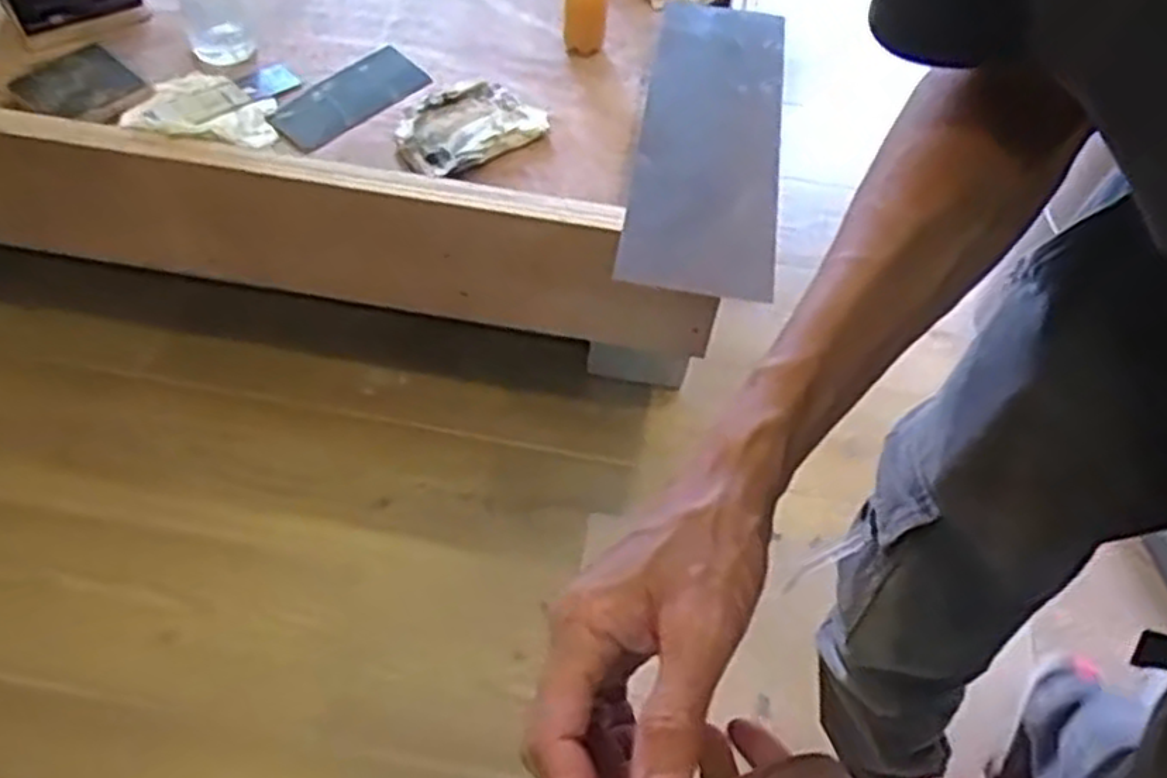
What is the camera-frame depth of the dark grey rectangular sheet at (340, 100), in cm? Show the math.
Edges: (280, 136), (411, 60)
True span across the view ≈ 17.7 cm
Apparent span = √((411 − 280)² + (136 − 60)²) = 151 px
Focal length ≈ 920 px
Distance = focal length × true span / apparent span = 920 × 17.7 / 151 = 107.8 cm
